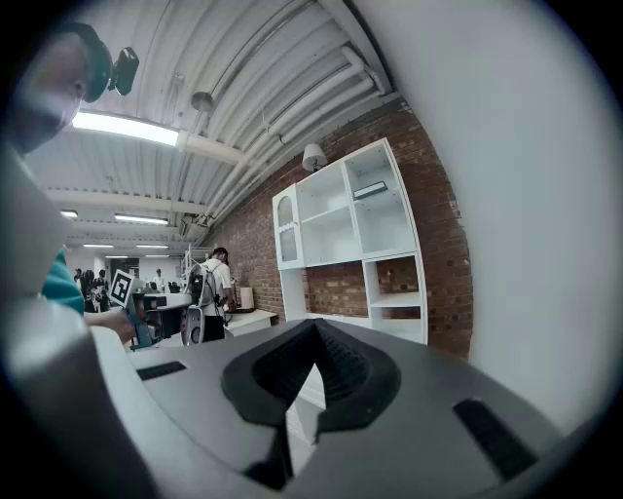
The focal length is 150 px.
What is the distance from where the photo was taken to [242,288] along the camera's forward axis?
2.086 m

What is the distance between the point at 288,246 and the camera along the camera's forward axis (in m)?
1.140

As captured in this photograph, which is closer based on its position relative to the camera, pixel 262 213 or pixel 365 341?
pixel 365 341

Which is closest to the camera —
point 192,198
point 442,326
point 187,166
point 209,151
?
point 442,326

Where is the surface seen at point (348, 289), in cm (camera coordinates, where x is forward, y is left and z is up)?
(115.1, -27.1, -33.3)

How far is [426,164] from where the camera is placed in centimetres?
78.4

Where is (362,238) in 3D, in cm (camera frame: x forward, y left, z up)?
(80.3, -27.0, 5.8)

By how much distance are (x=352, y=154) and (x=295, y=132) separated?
78.3 cm

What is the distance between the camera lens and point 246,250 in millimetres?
2246

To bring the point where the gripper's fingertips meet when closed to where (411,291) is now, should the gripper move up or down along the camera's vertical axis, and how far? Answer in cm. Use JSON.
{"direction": "down", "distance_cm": 23.5}

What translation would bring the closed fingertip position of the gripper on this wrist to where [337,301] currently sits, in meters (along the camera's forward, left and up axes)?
(1.105, -0.202, -0.400)

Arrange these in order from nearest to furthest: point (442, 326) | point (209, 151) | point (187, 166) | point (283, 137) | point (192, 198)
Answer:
1. point (442, 326)
2. point (283, 137)
3. point (209, 151)
4. point (187, 166)
5. point (192, 198)

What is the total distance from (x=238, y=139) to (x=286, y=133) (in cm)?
83.1

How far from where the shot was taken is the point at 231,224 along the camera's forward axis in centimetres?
272.4

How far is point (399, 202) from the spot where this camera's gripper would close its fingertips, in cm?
97.7

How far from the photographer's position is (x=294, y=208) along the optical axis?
108.6 centimetres

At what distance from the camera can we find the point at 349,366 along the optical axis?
66mm

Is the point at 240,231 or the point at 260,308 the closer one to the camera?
the point at 260,308

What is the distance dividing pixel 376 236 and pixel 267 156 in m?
1.463

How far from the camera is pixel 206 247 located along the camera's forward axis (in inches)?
157.17

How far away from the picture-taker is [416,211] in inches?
33.46

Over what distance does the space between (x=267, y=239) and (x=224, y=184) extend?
3.502ft

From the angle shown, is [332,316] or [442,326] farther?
[332,316]

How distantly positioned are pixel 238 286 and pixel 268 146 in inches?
87.65

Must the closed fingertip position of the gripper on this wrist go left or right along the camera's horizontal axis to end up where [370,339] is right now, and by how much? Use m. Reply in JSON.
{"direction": "right", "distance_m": 0.039}

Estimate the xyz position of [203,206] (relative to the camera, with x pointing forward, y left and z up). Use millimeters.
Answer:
(2974, 2643, 1018)

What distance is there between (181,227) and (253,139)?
3525mm
